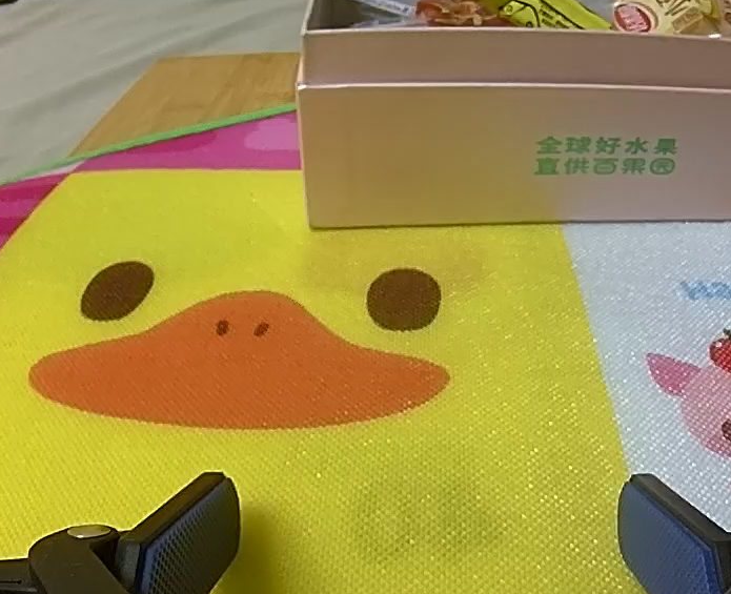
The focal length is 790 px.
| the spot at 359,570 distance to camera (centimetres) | 16 |
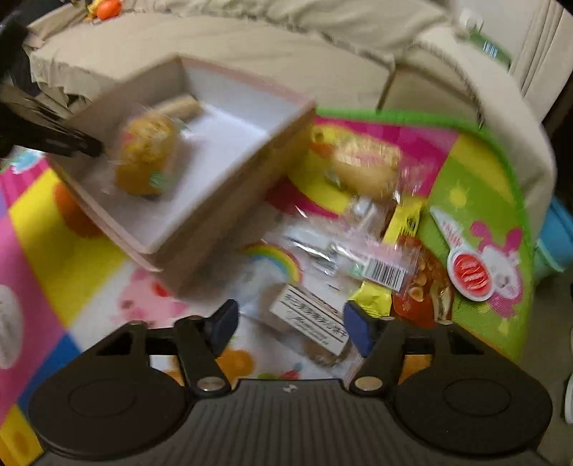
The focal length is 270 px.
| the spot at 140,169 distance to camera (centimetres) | 21 |
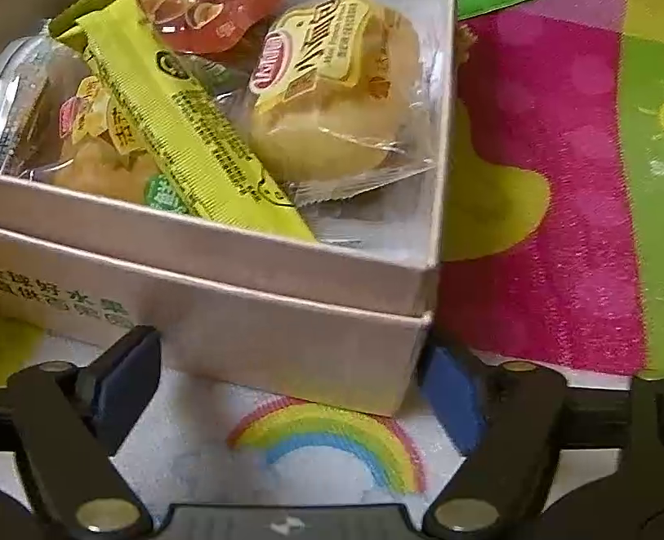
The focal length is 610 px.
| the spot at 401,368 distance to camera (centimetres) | 14 |
